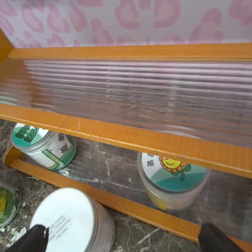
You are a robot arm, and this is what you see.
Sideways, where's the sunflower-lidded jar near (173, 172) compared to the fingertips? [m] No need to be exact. right: 0.06
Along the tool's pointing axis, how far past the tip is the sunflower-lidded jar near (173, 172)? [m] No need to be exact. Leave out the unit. 0.09
